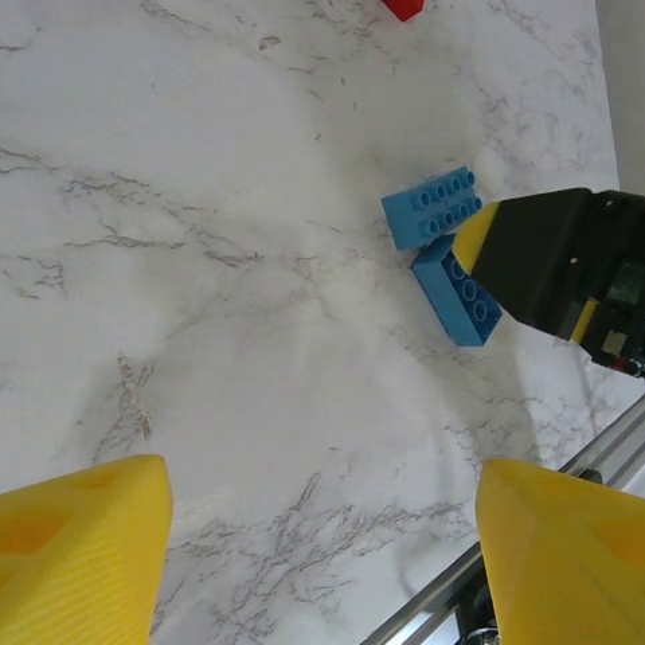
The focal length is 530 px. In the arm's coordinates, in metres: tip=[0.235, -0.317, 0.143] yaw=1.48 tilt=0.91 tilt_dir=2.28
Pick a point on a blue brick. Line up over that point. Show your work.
Blue brick: at (469, 312)
Going straight down, the gripper lands at: (89, 420)
Offset right in the picture: about 0.209 m
Offset up in the picture: about 0.054 m
Picture right, in the arm's axes = (cos(yaw), sin(yaw)) = (cos(1.48), sin(1.48)) = (0.091, 0.996)
Picture up, in the arm's axes = (-sin(yaw), cos(yaw)) = (-0.996, 0.091)
Move = offset right * picture right + offset up * picture up = 0.209 * (0.091, 0.996) + 0.054 * (-0.996, 0.091) = (-0.035, 0.213) m
Target = tip + move = (0.235, -0.317) + (-0.035, 0.213) = (0.200, -0.104) m
Distance to move = sqrt((-0.035)^2 + 0.213^2) = 0.216 m
Already lined up (within 0.02 m)? 0.216 >= 0.02, so no
